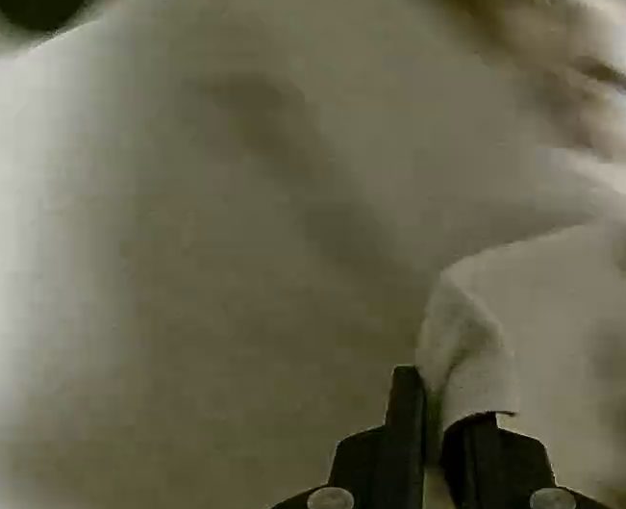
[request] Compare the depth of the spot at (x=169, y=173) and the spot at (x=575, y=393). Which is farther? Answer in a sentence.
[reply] The spot at (x=169, y=173) is deeper.
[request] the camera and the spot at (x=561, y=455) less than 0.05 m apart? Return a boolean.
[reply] False
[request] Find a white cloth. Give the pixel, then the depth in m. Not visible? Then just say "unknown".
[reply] (x=107, y=252), 0.148 m
